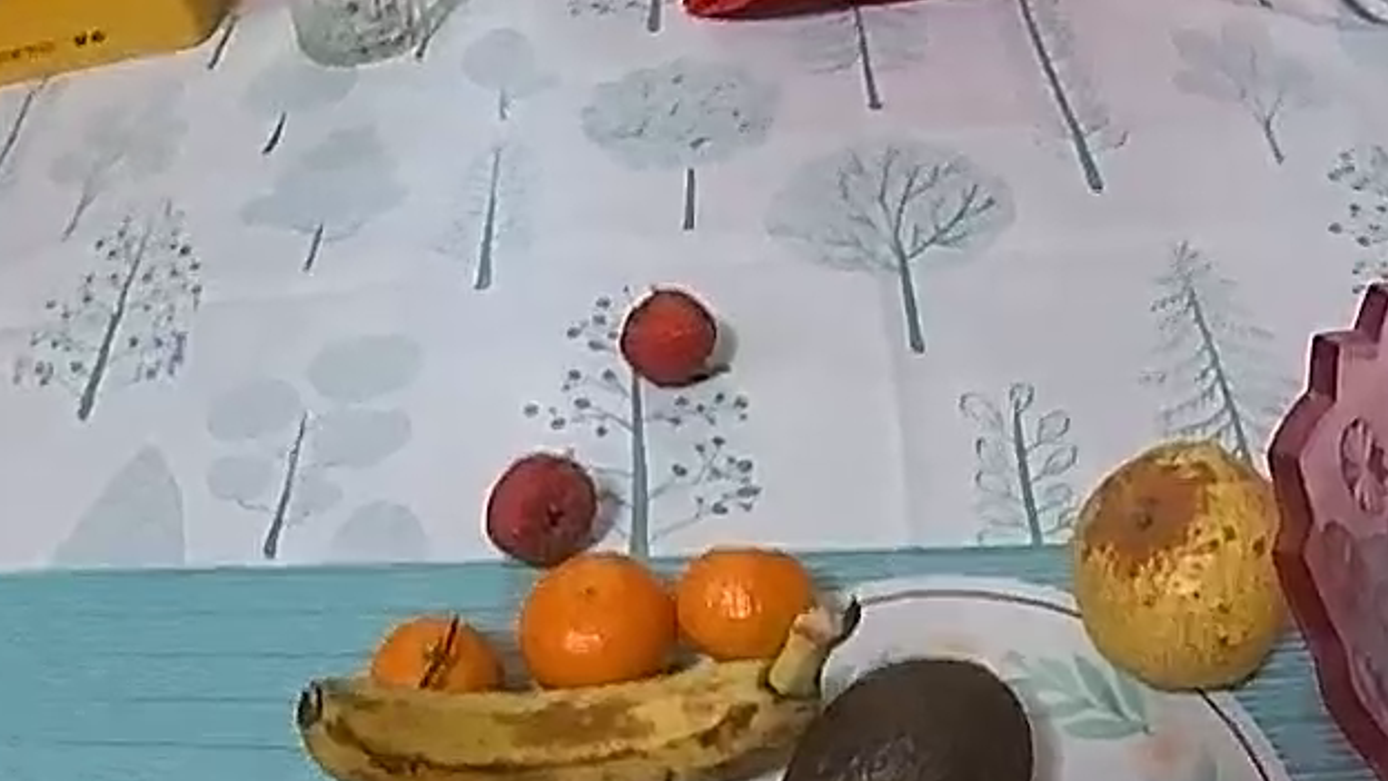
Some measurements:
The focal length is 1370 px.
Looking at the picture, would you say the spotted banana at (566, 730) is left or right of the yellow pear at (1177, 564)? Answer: left
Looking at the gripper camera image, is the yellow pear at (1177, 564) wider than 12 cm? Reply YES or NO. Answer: NO
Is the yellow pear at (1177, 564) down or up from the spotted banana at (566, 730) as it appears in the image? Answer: up
